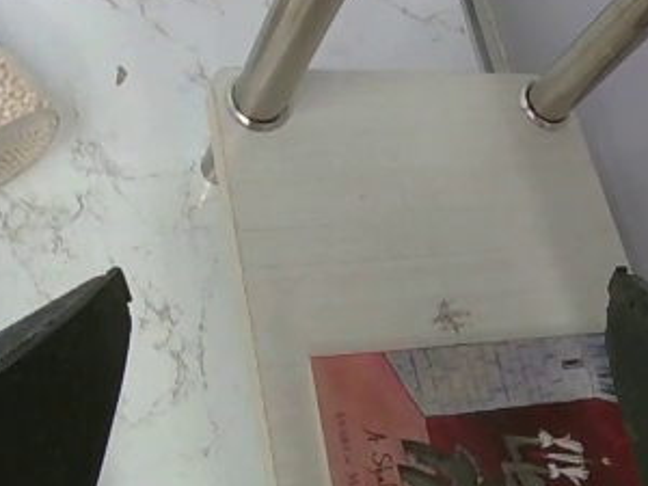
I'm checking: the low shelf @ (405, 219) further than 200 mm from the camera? Yep.
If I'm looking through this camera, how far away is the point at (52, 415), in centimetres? Roughly 11.9 cm.
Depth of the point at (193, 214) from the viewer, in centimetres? Around 42.8 cm.
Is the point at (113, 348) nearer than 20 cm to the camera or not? Yep.
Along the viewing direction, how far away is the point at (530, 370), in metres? Roughly 0.369 m.
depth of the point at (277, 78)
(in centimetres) 35.6 cm.
